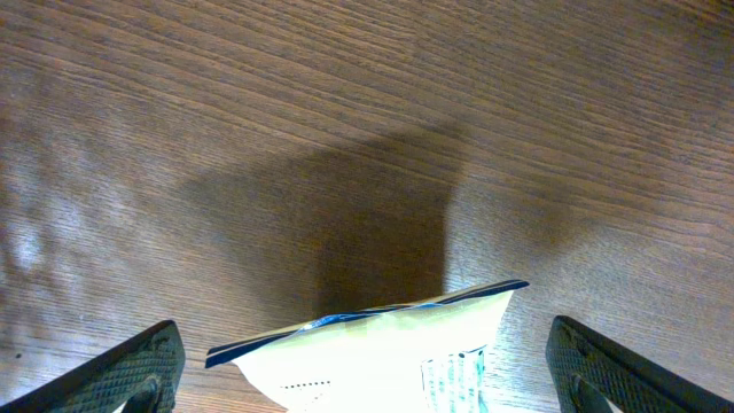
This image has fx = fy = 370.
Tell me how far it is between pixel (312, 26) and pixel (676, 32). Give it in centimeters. around 16.7cm
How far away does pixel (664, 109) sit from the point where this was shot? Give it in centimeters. around 18.4cm
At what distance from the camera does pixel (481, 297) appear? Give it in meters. around 0.161m
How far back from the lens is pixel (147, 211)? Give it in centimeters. around 19.1cm
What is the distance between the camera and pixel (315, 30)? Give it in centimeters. around 16.3cm
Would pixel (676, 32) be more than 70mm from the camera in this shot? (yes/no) yes
